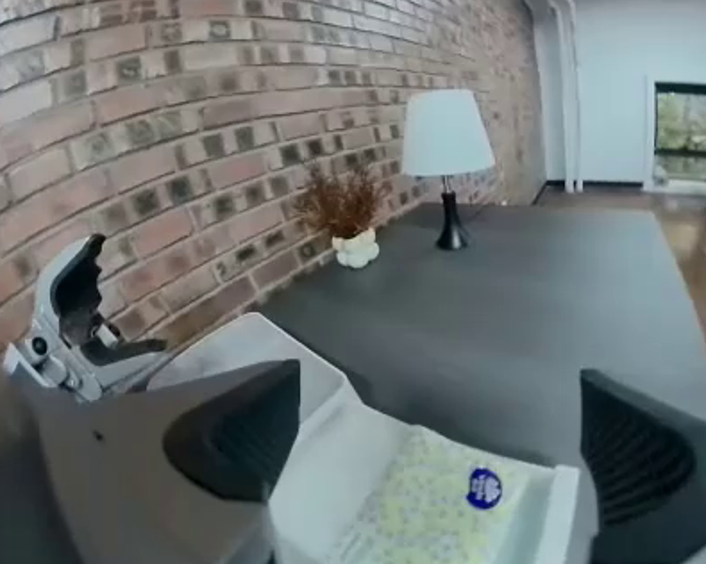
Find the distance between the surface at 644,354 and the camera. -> roughly 21.1 centimetres
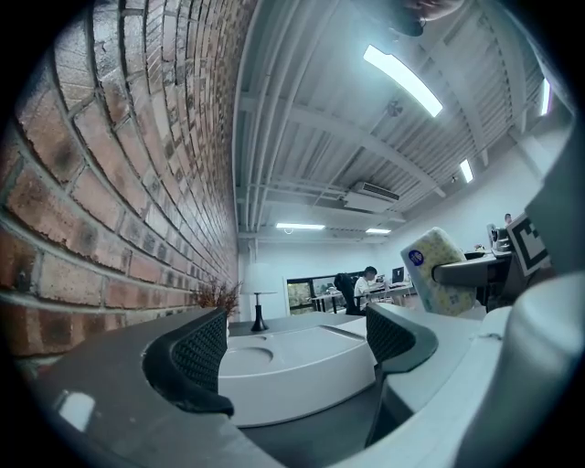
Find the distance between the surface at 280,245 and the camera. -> roughly 431.4 centimetres
